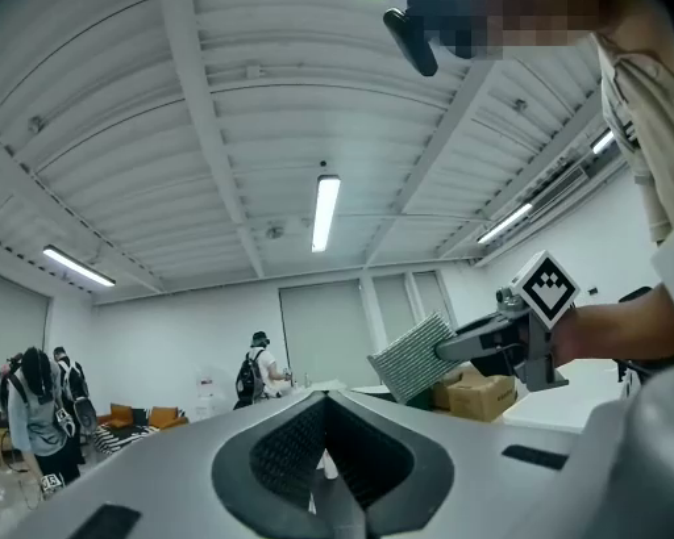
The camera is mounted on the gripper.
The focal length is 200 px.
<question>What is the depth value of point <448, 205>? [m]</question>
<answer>About 2.83m.</answer>
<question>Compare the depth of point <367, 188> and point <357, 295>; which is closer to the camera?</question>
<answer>Point <367, 188>.</answer>
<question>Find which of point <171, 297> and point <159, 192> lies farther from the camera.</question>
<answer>Point <171, 297>.</answer>
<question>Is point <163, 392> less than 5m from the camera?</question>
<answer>Yep.</answer>
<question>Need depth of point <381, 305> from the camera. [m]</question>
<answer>About 3.82m.</answer>
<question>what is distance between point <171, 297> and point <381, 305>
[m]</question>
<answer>About 4.03m.</answer>
